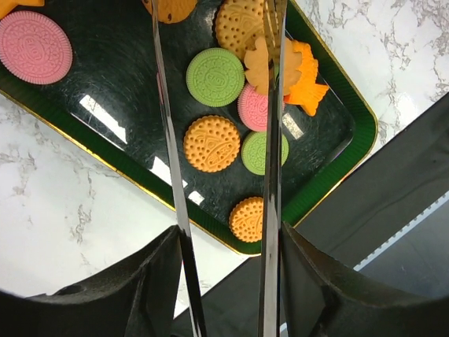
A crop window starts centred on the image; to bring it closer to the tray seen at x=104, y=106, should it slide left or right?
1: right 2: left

2

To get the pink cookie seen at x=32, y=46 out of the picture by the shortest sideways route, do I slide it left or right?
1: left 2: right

1

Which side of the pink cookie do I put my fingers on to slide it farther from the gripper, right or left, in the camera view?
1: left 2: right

2

